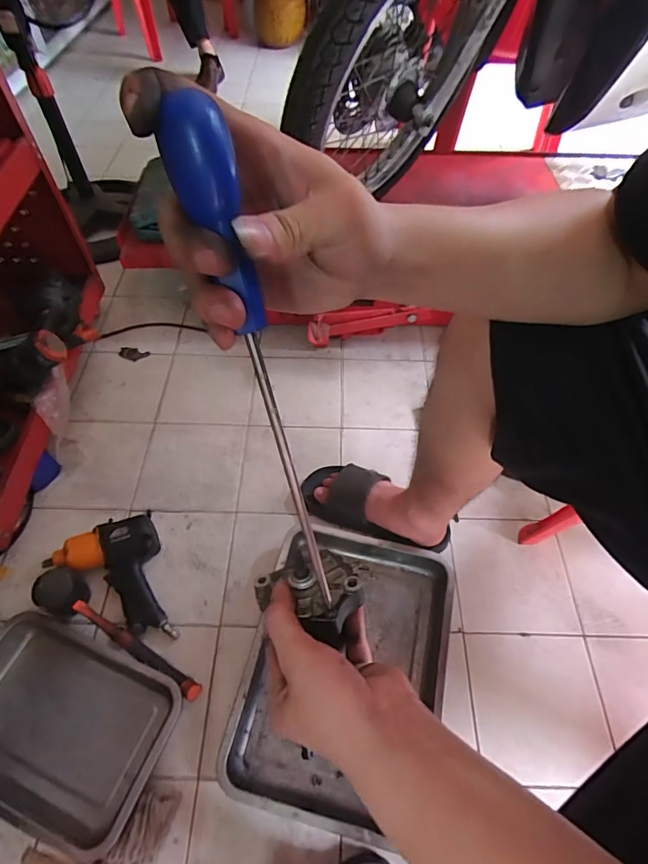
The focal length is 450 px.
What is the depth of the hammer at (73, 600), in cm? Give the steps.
Edge pixels: (34, 582), (201, 686)
Physical size parallel to the image plane ≈ 30.7 cm
Size in pixels = √((201 − 34)² + (686 − 582)²) = 197 px
Depth = focal length × physical size / size in pixels = 450 × 30.7 / 197 = 70.1 cm
